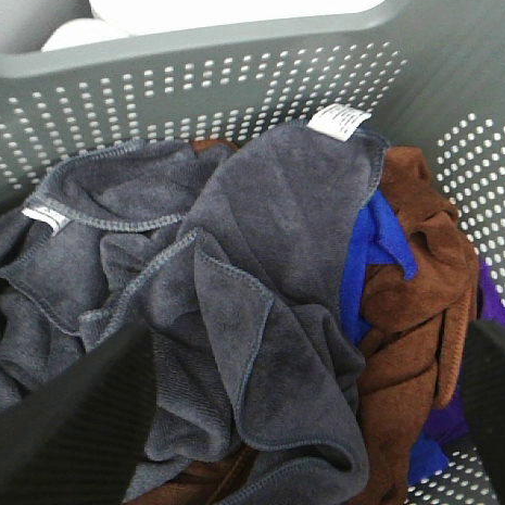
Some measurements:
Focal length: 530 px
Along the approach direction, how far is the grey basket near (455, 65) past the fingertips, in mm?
248
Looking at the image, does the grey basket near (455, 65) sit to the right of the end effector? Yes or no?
Yes
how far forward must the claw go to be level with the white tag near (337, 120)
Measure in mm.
228
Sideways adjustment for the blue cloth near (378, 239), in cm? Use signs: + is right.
+4.8
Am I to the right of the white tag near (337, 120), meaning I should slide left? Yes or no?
No
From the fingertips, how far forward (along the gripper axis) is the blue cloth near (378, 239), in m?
0.211
